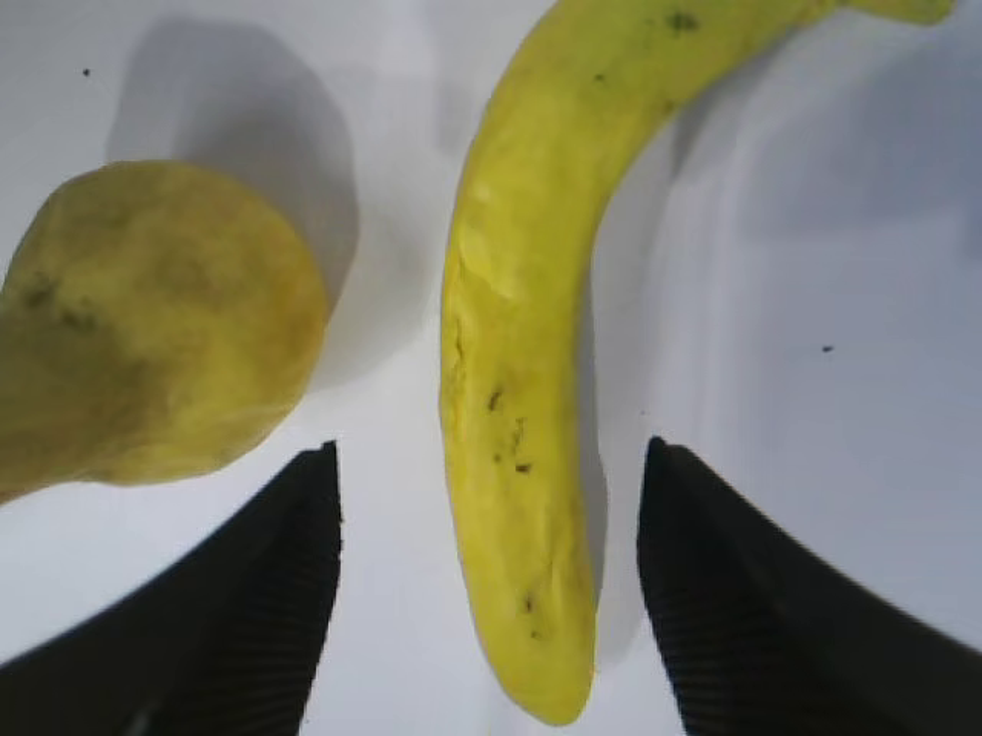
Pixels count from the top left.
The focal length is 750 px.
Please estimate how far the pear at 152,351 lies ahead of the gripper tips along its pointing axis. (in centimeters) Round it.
3 centimeters

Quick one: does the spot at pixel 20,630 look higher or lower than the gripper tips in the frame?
lower

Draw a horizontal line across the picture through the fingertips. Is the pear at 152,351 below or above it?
above

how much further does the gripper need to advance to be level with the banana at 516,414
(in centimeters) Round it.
4 centimeters

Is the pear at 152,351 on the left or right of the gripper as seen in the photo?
left

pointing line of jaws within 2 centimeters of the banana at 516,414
yes

